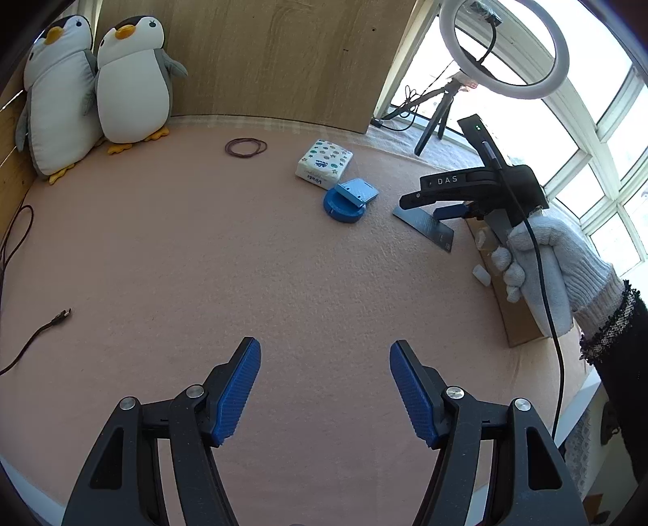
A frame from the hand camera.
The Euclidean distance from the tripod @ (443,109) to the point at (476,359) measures 46.2 cm.
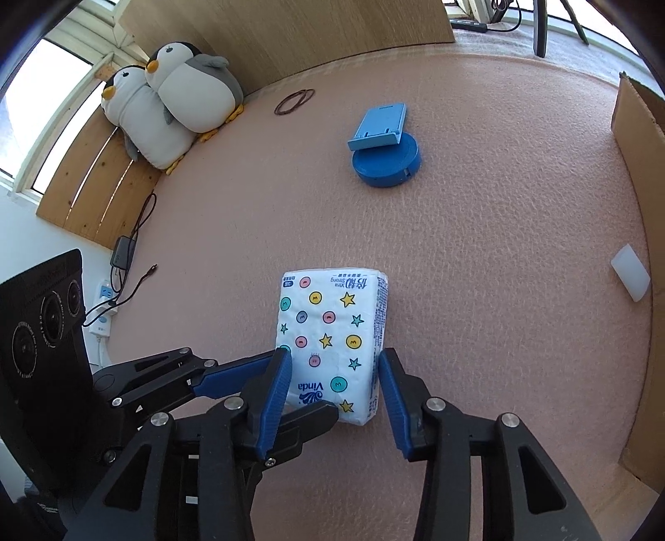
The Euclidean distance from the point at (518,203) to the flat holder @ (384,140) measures 9.7 cm.
